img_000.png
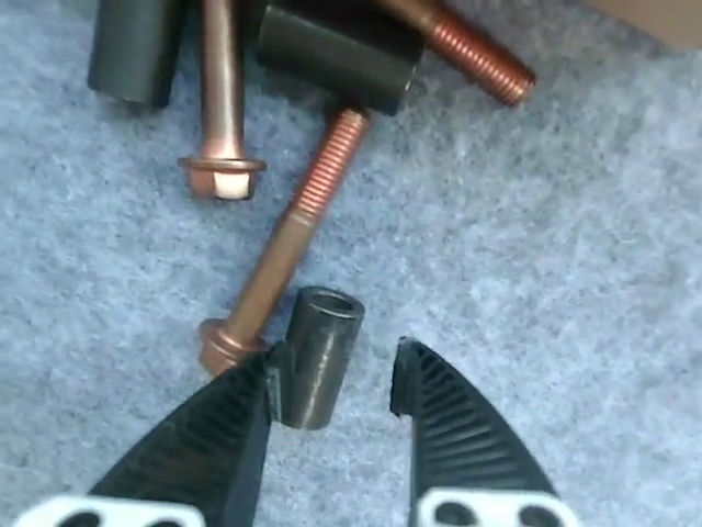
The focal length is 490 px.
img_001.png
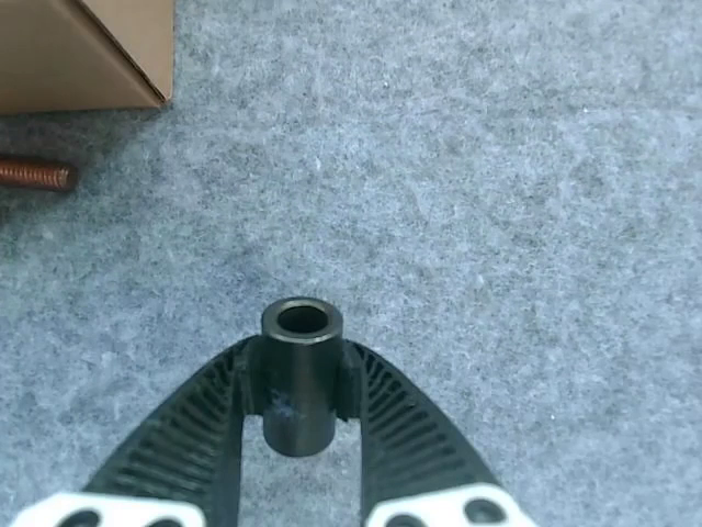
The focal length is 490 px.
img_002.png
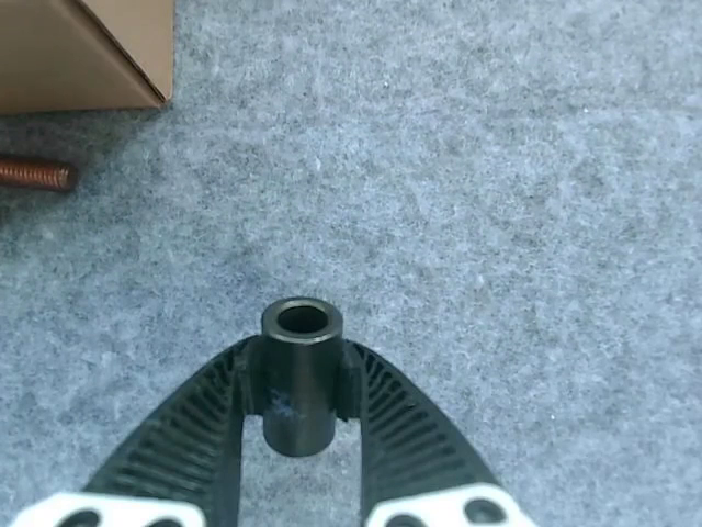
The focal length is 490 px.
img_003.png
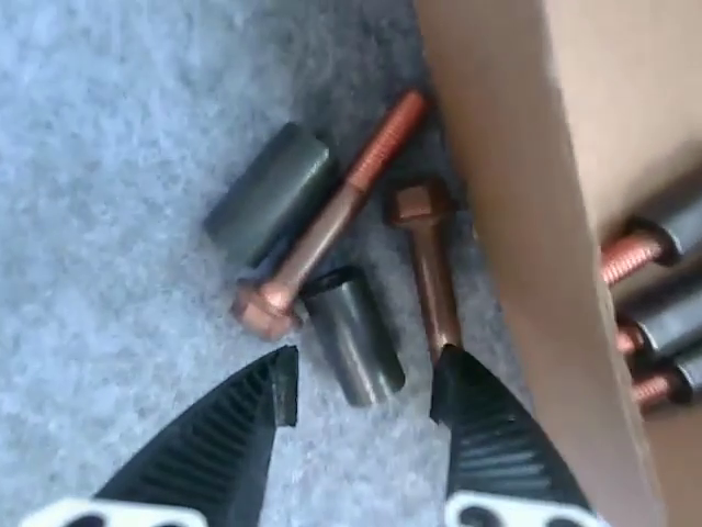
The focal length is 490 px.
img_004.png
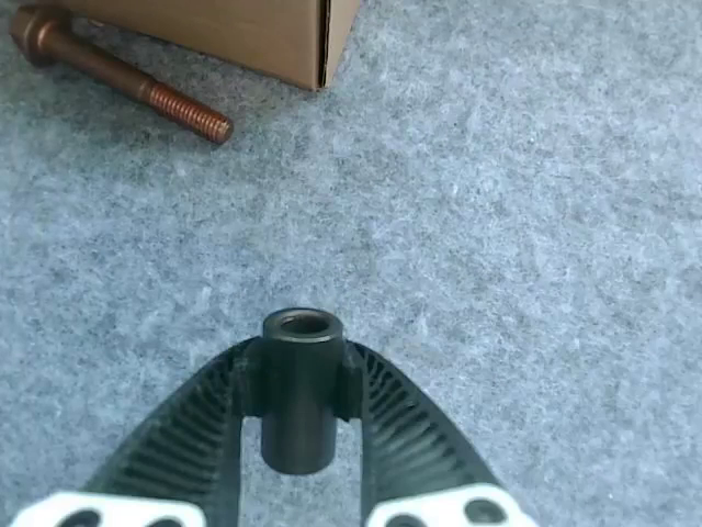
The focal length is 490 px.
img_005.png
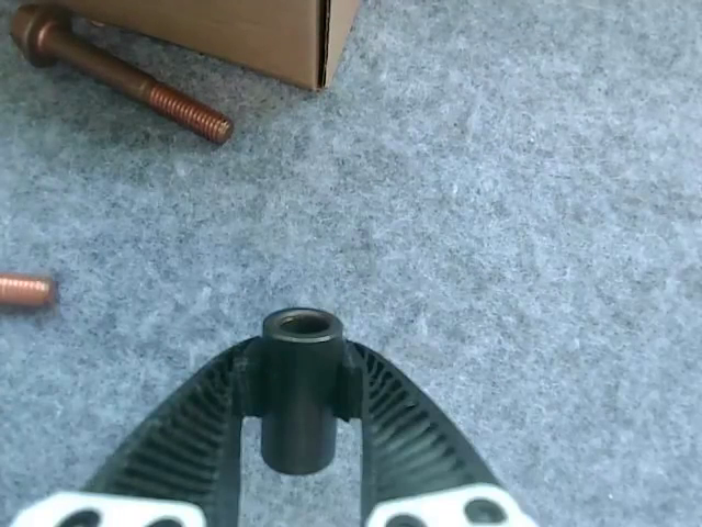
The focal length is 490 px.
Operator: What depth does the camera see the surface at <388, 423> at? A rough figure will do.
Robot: 9 cm
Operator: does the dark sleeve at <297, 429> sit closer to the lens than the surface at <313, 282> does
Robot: yes
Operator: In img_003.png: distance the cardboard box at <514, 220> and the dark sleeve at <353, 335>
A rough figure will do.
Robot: 5 cm
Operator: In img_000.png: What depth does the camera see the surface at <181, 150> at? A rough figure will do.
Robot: 13 cm
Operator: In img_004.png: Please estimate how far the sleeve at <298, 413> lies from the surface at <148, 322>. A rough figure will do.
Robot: 6 cm
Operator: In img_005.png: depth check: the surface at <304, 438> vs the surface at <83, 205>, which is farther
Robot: the surface at <83, 205>
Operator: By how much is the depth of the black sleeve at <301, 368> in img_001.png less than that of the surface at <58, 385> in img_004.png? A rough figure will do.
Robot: 3 cm
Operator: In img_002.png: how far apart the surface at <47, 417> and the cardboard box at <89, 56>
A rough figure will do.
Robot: 10 cm
